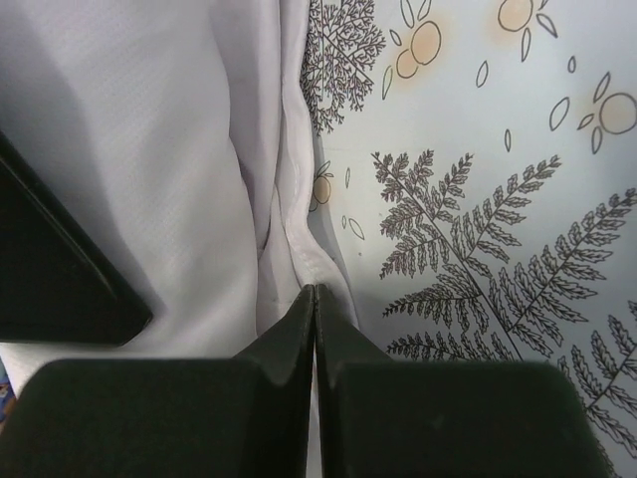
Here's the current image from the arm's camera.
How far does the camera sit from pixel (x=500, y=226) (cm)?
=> 9.9 centimetres
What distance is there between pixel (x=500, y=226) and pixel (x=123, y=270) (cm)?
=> 10.2 centimetres
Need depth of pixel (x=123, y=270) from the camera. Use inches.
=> 4.3 inches
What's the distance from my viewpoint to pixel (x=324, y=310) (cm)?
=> 11.6 centimetres
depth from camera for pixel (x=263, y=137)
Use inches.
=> 5.8 inches
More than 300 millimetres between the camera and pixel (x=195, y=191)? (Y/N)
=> N
